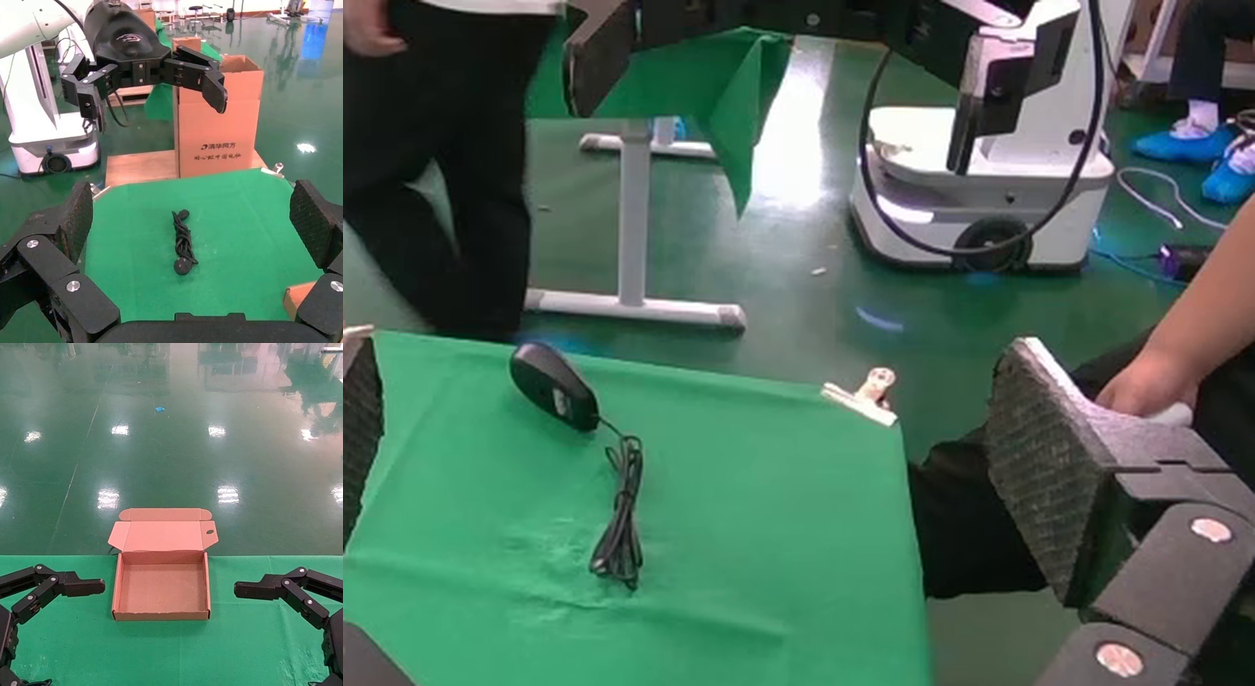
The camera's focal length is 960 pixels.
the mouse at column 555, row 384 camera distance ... 81 cm.
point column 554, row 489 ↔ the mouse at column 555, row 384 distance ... 10 cm.
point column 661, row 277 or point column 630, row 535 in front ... Point column 630, row 535.
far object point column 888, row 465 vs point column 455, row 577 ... Point column 888, row 465.
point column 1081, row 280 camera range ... 256 cm.
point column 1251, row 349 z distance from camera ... 83 cm.
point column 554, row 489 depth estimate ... 75 cm.
